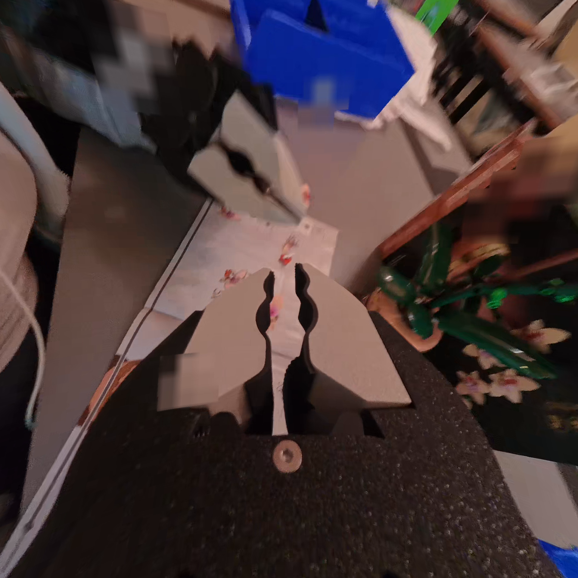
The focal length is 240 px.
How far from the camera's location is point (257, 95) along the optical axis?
159 mm

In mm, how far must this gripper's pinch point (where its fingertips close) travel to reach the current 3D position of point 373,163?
421

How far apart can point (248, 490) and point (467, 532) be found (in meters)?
0.037

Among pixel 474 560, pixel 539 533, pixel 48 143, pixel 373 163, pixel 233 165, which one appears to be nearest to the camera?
pixel 474 560

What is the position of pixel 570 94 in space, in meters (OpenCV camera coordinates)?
(1.629, -1.123, 1.401)

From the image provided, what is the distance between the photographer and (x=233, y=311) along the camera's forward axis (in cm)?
9.3

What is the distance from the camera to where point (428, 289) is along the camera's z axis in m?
0.240

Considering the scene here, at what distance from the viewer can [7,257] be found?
17.7 centimetres

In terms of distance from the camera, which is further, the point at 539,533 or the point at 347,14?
the point at 347,14

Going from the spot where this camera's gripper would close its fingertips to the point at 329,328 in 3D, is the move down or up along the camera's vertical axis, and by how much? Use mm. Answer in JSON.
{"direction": "down", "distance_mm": 25}

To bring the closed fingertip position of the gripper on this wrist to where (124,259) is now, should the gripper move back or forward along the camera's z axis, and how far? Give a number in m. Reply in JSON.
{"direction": "forward", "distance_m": 0.097}

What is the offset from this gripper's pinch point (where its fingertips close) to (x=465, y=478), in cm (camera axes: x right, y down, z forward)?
(3.7, 4.9, -9.4)

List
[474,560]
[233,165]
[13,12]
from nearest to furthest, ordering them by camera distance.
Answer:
[474,560]
[13,12]
[233,165]

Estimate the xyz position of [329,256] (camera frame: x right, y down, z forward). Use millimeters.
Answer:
(56, -44, 334)

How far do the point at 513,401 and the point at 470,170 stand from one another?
0.750 feet

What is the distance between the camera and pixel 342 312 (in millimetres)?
93

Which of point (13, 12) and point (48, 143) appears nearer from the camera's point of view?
point (13, 12)

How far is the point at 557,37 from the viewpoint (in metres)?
1.659

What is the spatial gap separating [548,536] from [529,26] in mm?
2708

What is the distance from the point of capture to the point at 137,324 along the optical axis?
0.730 feet

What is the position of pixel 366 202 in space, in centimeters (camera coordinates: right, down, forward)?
(12.9, -14.4, 40.5)

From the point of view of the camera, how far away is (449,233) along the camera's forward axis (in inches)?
10.33

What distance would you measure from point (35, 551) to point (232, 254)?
25.8 cm

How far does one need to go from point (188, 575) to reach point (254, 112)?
0.204m

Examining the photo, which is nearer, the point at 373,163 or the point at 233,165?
the point at 233,165

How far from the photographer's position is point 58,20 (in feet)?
0.363

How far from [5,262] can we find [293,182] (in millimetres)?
217
